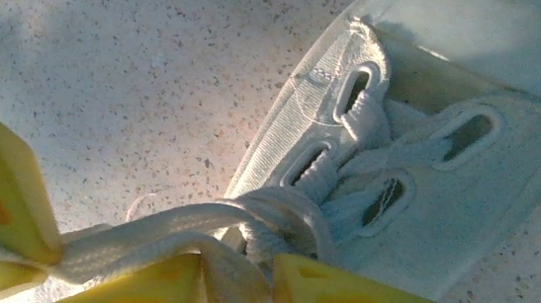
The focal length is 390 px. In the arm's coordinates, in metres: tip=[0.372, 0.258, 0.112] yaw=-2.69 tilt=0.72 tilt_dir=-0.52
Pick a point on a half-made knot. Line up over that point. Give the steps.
Half-made knot: pixel (280, 214)
Going straight down, the gripper lands at: (237, 272)
Gap right in the image ≈ 0.005 m
Gap up in the image ≈ 0.012 m
Image right, in the arm's axes = (cos(yaw), sin(yaw)) = (cos(-2.69), sin(-2.69)) = (-0.900, -0.436)
Image up, in the arm's axes = (-sin(yaw), cos(yaw)) = (0.436, -0.900)
Move = gap right × image right + gap up × image up = 0.005 × (-0.900, -0.436) + 0.012 × (0.436, -0.900) = (0.001, -0.013) m
Target = tip + move = (0.372, 0.258) + (0.001, -0.013) = (0.373, 0.245) m
Distance to move = √(0.001² + (-0.013)²) = 0.013 m
Lined up to begin with (within 0.02 m)? 0.013 < 0.02, so yes
